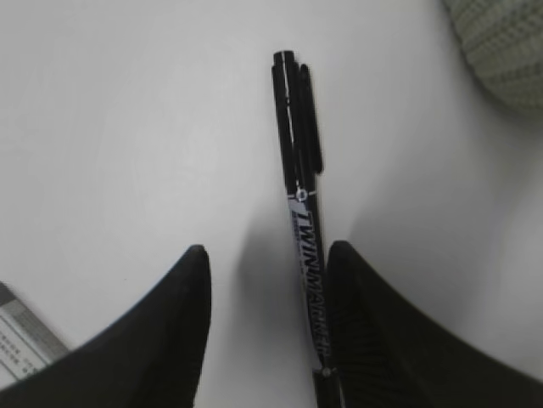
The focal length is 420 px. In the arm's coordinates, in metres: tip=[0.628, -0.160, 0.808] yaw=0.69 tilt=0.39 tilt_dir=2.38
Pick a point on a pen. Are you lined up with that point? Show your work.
Pen: at (294, 105)
Where the gripper would land: (271, 254)
Offset right in the picture: about 0.008 m
Offset up in the picture: about 0.053 m
Picture right, in the arm's axes = (cos(yaw), sin(yaw)) = (cos(0.69), sin(0.69)) = (0.771, 0.637)
Picture up, in the arm's axes = (-sin(yaw), cos(yaw)) = (-0.637, 0.771)
Move = offset right * picture right + offset up * picture up = 0.008 * (0.771, 0.637) + 0.053 * (-0.637, 0.771) = (-0.028, 0.046) m
New position = tip + move = (0.628, -0.160) + (-0.028, 0.046) = (0.600, -0.114) m
Distance to move = sqrt((-0.028)^2 + 0.046^2) = 0.054 m
Lined up (within 0.02 m)? 0.054 >= 0.02, so no
